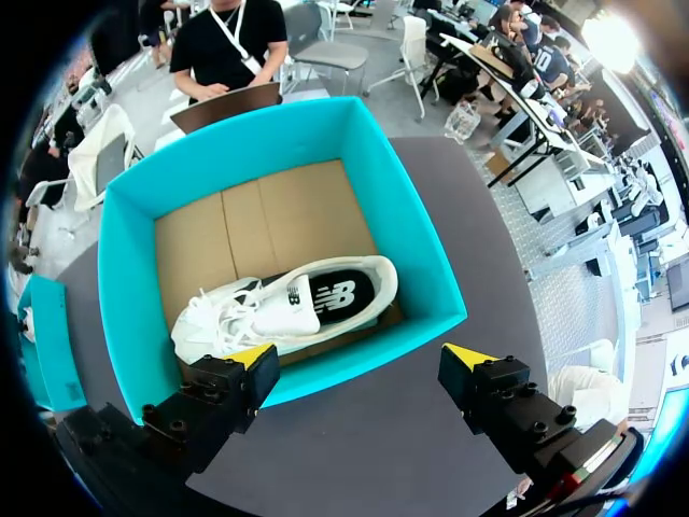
How far apart are the white sneaker located at (291,303) and the spot at (173,178) in real space, point to point, in millimeters? Answer in a sentence.
The real-world distance between the white sneaker located at (291,303) and the spot at (173,178) is approximately 252 mm.

Straight-line distance, the spot at (204,152) to the spot at (390,106), in millimeters? Answer in a sentence.
The distance of the spot at (204,152) from the spot at (390,106) is about 1828 mm.

Find the distance between the white sneaker located at (291,303) and the camera. Give it in millimeters. Answer in a sentence.
The camera is separated from the white sneaker located at (291,303) by 198 mm.

